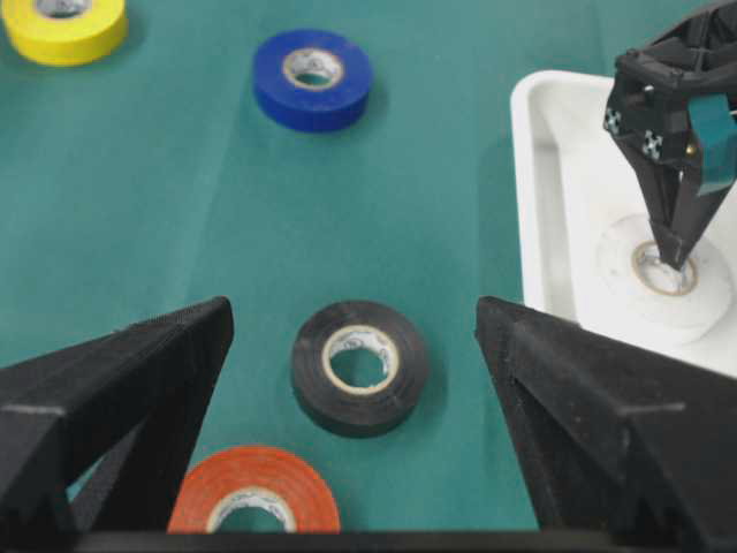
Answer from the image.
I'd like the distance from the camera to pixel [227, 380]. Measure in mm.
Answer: 357 mm
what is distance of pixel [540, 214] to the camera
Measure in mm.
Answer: 397 mm
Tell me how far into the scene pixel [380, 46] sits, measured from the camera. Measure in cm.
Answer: 50.1 cm
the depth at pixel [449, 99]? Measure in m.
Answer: 0.482 m
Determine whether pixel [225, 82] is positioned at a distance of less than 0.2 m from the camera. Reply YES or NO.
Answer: NO
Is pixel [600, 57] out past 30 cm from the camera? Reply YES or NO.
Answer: YES
